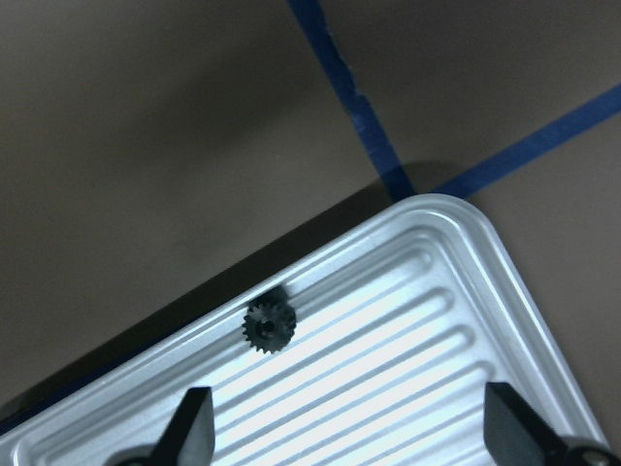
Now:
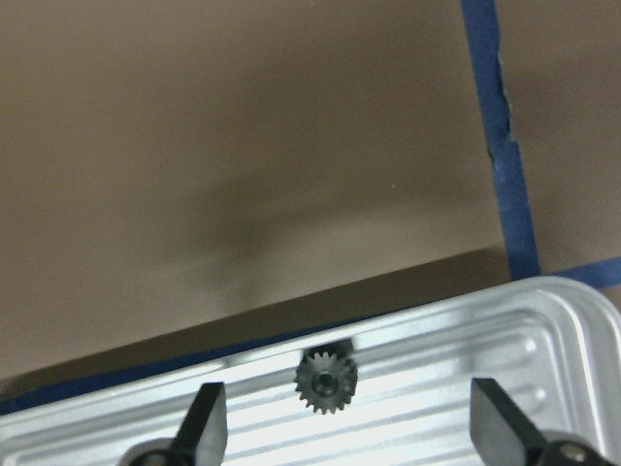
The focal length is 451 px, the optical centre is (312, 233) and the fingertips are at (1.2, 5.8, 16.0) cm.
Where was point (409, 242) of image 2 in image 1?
[306, 196]
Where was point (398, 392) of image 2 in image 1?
[332, 323]
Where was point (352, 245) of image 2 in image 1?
[262, 211]
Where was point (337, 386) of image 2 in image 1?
[276, 328]
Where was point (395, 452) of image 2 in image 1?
[345, 373]
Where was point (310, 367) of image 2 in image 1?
[253, 318]
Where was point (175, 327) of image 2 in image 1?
[141, 317]
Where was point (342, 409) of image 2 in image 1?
[286, 347]
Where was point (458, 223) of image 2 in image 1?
[339, 172]
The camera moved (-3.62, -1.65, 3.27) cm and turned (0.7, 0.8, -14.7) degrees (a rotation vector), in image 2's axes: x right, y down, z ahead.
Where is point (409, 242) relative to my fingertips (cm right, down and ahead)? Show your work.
In image 1: (306, 196)
Lens distortion: small
Without the rotation = (306, 196) rotated by (-0.7, -0.8, 14.7) degrees = (309, 200)
Shift in x = 309 - 409 = -100 px
Pixels from centre = 309 - 312 = -3 px
Depth = (focal length × move right - pixels from centre × move ahead) / shift = (451 × (-3.62) - (-3) × 3.27) / (-100) = (-1632.62 - (-9.81)) / (-100) = -1622.81 / (-100) = 16.2 cm
Right of the camera = (x - centre x) × depth / focal length = (409 - 312) × 16.2 / 451 = 3.5 cm
Down from the camera = (y - centre y) × depth / focal length = (242 - 233) × 16.2 / 451 = 0.3 cm
Offset = (right, down, depth) - fingertips = (3.5, 0.3, 16.2) - (1.2, 5.8, 16.0) = (2.3, -5.5, 0.2) cm
Would the fingertips close on that exact spot? no
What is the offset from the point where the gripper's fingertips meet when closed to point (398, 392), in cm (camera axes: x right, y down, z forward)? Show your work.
In image 1: (332, 323)
Lens distortion: small
Without the rotation = (332, 323) rotated by (-0.7, -0.8, 14.7) degrees = (302, 330)
Shift in x = 302 - 398 = -96 px
Pixels from centre = 302 - 312 = -10 px
Depth = (focal length × move right - pixels from centre × move ahead) / shift = (451 × (-3.62) - (-10) × 3.27) / (-96) = (-1632.62 - (-32.7)) / (-96) = -1599.92 / (-96) = 16.7 cm
Right of the camera = (x - centre x) × depth / focal length = (398 - 312) × 16.7 / 451 = 3.2 cm
Down from the camera = (y - centre y) × depth / focal length = (392 - 233) × 16.7 / 451 = 5.9 cm
Offset = (right, down, depth) - fingertips = (3.2, 5.9, 16.7) - (1.2, 5.8, 16.0) = (2.0, 0.1, 0.7) cm
Would the fingertips close on that exact spot? maybe
